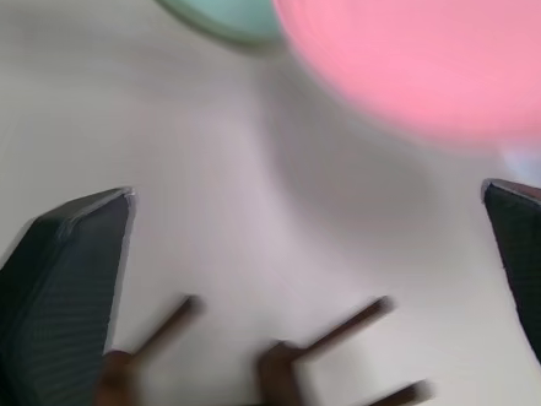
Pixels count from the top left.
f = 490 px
Would you say point (108, 328) is behind point (237, 135), depth-wise, from the camera's view?
No.

Where along the depth axis is point (120, 218), counting from the camera? Round it.
Approx. 4 inches.

checking depth order, point (152, 11) or point (519, 188) nearer the camera?
Point (519, 188).

Where along the depth axis is point (295, 203), counting from the camera? Round it.
Approx. 14 inches.

Give me the direct distance from point (295, 203) to point (120, 218). Round it.
Approx. 11 inches.

What is the distance between the camera and point (98, 326)? Round it.
Approx. 3 inches.

